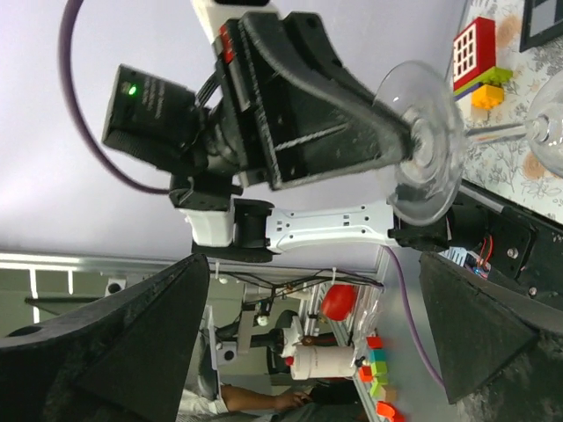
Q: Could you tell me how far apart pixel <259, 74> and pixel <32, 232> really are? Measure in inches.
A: 29.8
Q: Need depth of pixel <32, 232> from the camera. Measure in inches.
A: 31.2
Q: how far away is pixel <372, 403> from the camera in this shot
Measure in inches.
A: 32.9
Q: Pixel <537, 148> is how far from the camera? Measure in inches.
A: 7.2
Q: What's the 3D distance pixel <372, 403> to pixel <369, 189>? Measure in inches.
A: 19.1
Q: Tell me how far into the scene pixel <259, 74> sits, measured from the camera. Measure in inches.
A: 8.5
